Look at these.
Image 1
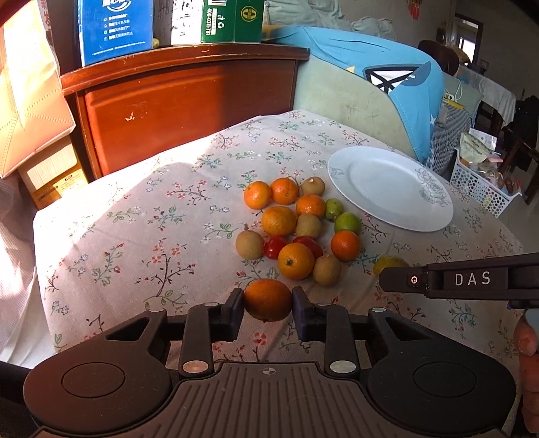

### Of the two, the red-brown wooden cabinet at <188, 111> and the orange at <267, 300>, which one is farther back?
the red-brown wooden cabinet

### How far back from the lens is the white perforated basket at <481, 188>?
~918 mm

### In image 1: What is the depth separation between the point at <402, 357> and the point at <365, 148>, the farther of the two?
~338 mm

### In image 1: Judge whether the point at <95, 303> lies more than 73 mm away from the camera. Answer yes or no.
yes

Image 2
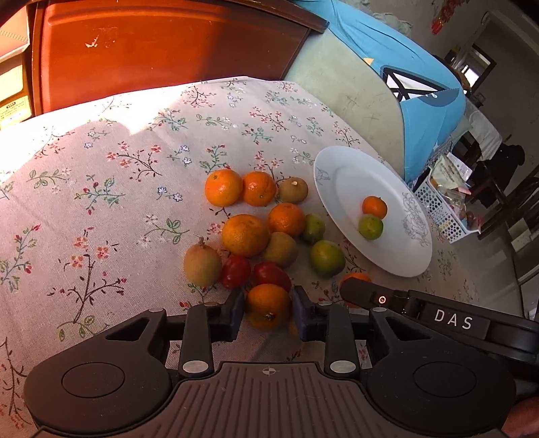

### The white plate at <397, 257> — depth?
~270 mm

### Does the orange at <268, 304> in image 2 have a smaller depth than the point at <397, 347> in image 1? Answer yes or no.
no

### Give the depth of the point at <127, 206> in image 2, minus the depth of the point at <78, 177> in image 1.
-220 mm

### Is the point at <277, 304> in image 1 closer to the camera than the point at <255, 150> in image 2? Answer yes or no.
yes

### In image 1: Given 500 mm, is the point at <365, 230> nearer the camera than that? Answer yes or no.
yes

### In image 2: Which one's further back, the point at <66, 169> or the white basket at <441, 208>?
the white basket at <441, 208>

